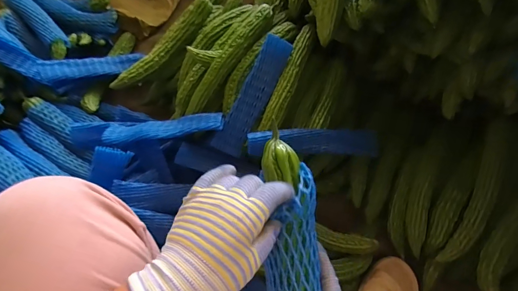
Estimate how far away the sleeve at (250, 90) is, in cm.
60.3
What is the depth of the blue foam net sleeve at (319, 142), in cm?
57.6
